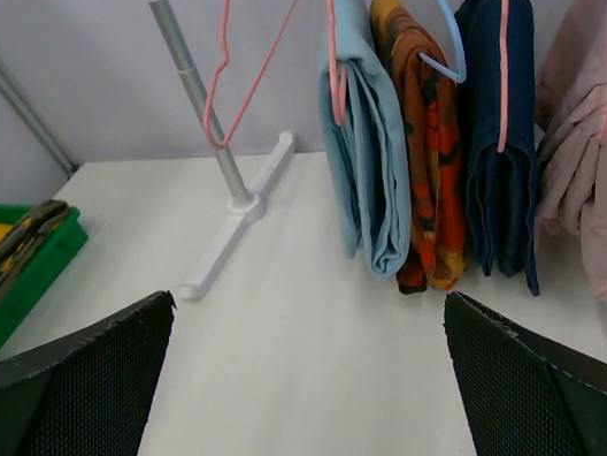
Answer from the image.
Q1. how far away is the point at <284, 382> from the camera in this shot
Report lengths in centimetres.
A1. 50.3cm.

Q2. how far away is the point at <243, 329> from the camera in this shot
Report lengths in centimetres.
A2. 57.1cm.

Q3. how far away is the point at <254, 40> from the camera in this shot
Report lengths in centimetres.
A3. 71.4cm.

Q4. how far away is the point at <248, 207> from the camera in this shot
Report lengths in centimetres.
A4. 70.7cm.

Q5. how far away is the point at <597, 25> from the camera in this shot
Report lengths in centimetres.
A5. 33.4cm.

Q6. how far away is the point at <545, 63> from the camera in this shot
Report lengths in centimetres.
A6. 46.7cm.

